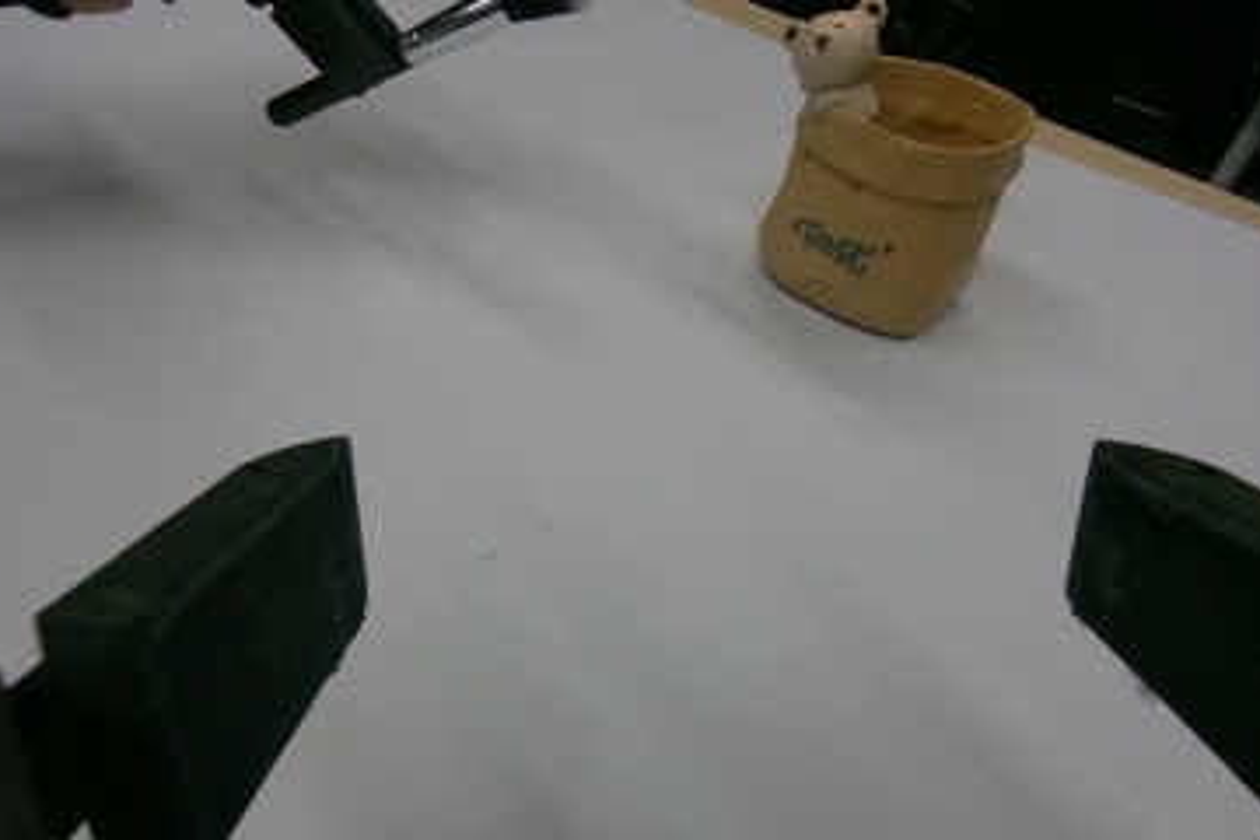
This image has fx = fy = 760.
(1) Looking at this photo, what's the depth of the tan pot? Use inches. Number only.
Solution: 10.2
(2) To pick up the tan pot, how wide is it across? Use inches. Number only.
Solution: 2.9
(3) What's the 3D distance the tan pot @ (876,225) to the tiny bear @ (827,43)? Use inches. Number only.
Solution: 2.4
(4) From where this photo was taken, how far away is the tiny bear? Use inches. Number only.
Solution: 9.4
